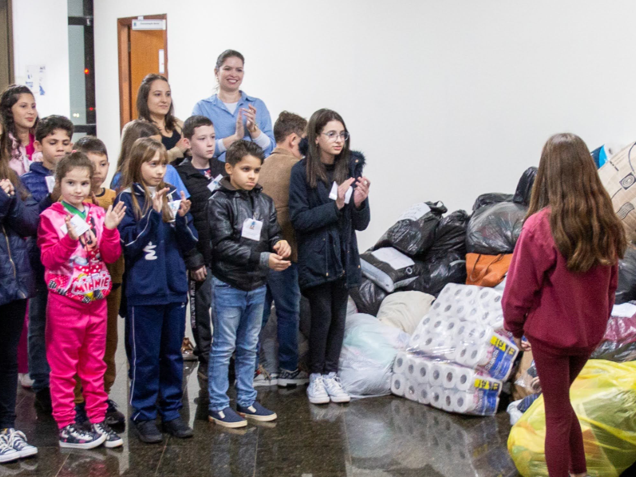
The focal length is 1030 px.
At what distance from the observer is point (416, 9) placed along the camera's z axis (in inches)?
287

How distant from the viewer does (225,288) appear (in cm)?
477

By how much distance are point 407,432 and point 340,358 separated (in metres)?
0.78

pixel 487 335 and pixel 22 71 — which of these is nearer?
pixel 487 335

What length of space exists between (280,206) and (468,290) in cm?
108

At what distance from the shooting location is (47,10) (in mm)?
11031

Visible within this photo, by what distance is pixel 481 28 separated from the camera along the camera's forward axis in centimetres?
678

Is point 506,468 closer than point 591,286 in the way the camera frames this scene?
No

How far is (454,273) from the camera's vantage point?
19.6 feet

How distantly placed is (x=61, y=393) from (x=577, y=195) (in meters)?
2.42

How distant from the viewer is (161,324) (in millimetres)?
4624

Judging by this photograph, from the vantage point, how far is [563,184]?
3338 mm

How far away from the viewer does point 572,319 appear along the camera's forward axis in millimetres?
3382

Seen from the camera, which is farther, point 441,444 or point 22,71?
point 22,71

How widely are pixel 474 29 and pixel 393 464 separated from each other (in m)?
3.53

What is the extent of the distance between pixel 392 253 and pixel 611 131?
1.47 m

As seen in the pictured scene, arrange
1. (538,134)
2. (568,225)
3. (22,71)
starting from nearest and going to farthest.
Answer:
(568,225), (538,134), (22,71)

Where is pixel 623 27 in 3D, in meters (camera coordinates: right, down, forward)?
(1.74, -1.20, 5.78)

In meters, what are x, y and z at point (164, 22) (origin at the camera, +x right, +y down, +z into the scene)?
(-1.47, -2.08, 10.18)

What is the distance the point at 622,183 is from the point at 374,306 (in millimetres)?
1585

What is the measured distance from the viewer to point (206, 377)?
5.68 meters

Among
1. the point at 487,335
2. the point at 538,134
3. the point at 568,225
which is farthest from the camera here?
the point at 538,134

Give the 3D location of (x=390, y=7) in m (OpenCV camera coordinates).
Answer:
(0.54, -1.68, 7.52)
